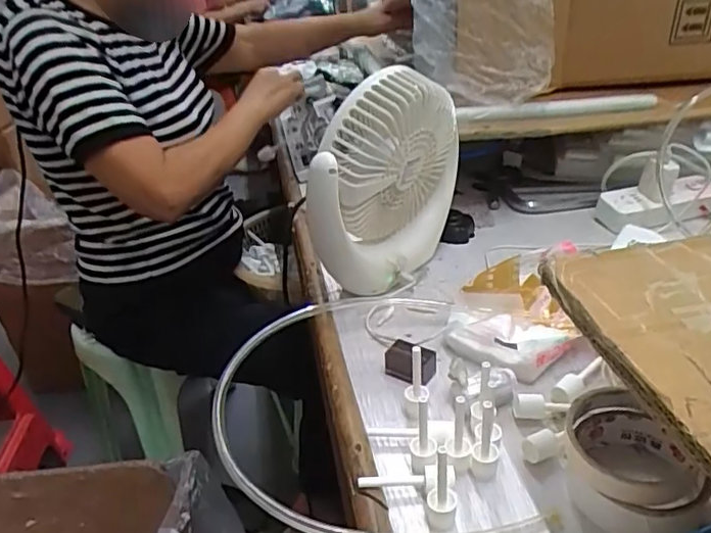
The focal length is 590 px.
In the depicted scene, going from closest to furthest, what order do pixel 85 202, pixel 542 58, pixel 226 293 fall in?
pixel 542 58
pixel 85 202
pixel 226 293

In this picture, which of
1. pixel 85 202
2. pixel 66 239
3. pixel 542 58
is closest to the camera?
pixel 542 58

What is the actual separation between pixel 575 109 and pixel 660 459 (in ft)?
1.429

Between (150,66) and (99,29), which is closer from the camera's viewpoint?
(99,29)

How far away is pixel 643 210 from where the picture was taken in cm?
67.6

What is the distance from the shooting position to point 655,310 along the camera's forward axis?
317mm

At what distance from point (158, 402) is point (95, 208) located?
0.400m

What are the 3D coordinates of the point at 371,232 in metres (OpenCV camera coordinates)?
(0.017, -0.035, 0.594)

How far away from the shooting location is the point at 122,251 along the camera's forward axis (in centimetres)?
88.7

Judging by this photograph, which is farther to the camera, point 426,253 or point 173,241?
point 173,241

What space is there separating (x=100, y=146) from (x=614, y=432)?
2.043 feet

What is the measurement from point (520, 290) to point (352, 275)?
170 millimetres

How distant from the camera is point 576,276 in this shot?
0.349 meters

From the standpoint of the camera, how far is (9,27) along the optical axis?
2.303 feet

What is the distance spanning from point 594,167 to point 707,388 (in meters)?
0.630

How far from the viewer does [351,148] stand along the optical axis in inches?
20.46

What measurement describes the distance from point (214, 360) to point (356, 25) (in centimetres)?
60.0

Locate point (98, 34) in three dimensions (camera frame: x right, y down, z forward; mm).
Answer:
(-326, -296, 772)

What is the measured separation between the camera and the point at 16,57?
2.342 feet

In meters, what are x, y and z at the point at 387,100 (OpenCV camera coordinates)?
(0.028, -0.144, 0.509)

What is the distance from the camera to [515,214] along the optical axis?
0.758 meters

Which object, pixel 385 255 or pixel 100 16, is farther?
pixel 100 16

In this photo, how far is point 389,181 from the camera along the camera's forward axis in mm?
550
